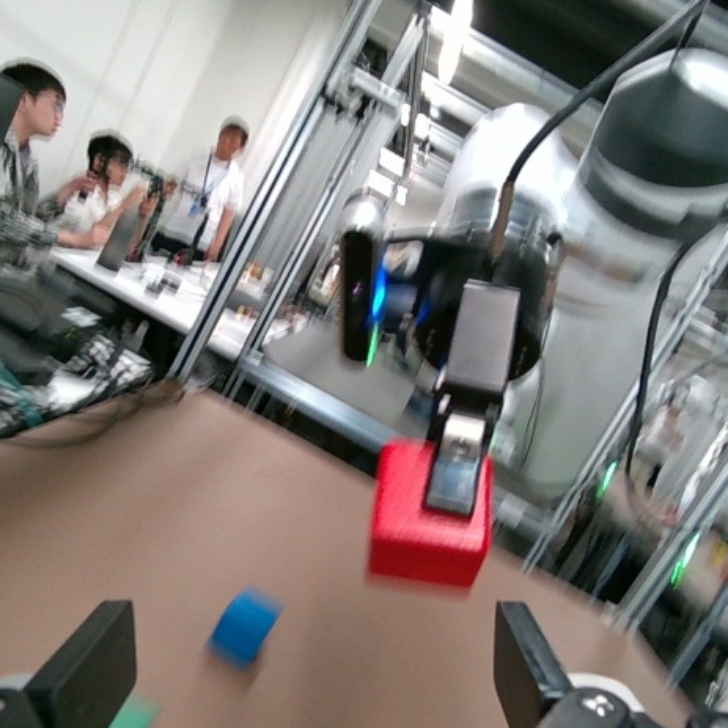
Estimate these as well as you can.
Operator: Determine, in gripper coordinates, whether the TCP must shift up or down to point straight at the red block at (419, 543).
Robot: The gripper should go down.
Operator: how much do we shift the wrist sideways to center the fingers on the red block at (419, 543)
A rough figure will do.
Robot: 43 millimeters right or so.
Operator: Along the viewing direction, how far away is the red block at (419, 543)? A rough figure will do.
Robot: It's 312 millimeters away.
